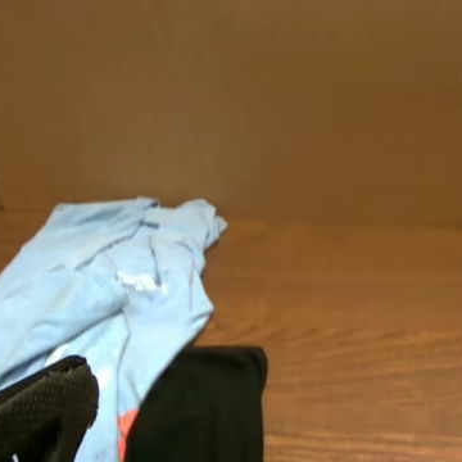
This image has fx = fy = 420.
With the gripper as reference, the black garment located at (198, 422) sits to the left.
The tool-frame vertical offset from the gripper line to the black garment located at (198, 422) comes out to 17.0 cm down.
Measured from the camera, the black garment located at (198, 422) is 28.4 cm away.
